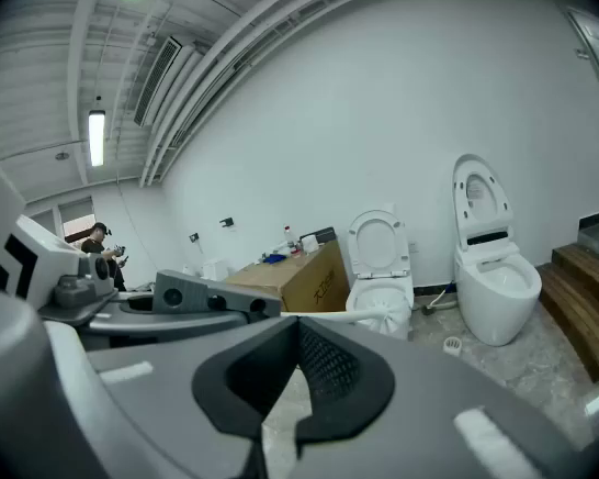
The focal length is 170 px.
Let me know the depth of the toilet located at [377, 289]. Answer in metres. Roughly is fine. ~0.96 metres.
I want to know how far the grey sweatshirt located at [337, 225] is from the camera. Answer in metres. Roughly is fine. Can't see any grey sweatshirt.
